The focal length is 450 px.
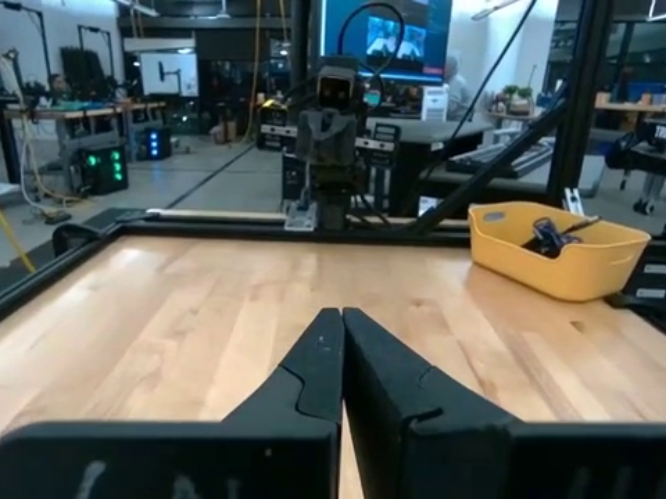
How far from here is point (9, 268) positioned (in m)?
2.620

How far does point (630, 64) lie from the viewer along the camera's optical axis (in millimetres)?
5027

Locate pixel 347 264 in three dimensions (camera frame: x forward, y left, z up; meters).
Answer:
(0.673, -0.020, -0.022)

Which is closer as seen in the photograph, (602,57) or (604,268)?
(604,268)

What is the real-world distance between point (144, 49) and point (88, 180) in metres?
1.910

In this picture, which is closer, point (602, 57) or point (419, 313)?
point (419, 313)

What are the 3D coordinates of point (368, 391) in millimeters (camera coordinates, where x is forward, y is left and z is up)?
(77, -6, -24)

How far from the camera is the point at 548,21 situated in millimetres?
4332

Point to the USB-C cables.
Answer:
(550, 237)

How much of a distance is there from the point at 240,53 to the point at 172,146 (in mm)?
1734

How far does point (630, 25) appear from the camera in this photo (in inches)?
192.96

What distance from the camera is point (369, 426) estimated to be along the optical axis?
0.077 meters

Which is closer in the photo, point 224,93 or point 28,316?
point 28,316

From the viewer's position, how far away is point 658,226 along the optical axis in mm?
4092

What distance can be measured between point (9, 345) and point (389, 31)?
1.284 metres

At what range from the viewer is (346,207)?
2.509 feet

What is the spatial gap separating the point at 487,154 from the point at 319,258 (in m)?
0.644

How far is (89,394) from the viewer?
0.356m

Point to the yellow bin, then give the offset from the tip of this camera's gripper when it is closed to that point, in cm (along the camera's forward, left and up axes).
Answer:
(565,268), offset (45.5, -27.8, -0.3)
